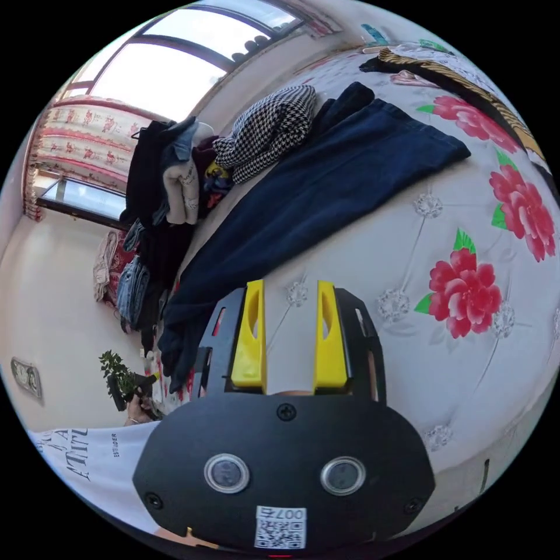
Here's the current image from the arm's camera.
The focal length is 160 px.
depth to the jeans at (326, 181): 0.21 meters.
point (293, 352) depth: 0.19 meters.
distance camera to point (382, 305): 0.14 meters.
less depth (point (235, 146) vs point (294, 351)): Point (294, 351).
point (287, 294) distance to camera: 0.22 meters.
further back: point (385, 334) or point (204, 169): Point (204, 169).
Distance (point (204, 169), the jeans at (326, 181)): 0.41 meters.
